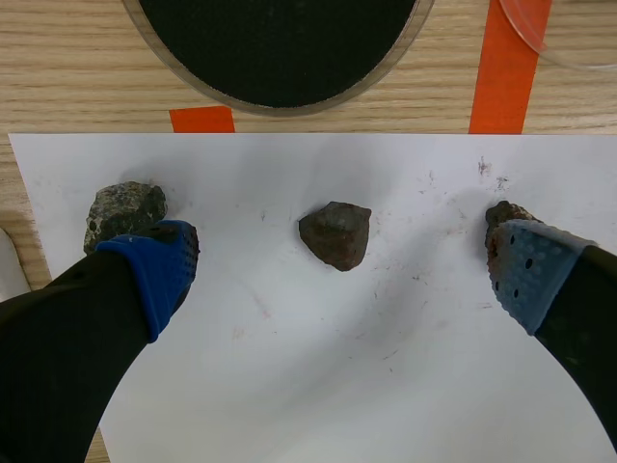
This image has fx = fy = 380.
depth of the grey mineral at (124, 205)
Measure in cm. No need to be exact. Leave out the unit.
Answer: 12
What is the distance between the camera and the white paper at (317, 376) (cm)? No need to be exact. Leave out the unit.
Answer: 17
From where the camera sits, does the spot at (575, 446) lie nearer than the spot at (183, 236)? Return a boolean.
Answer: false
